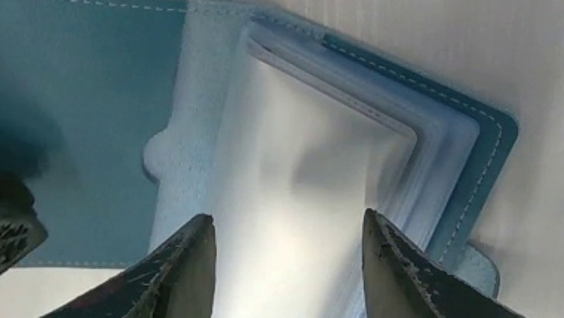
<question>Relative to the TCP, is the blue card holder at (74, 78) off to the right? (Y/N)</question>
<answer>N</answer>
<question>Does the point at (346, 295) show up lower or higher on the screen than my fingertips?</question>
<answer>In the frame, the point at (346, 295) appears lower than the fingertips.</answer>
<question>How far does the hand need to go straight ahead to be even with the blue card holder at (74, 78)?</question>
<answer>40mm ahead.</answer>
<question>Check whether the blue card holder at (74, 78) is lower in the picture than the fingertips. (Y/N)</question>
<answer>N.</answer>
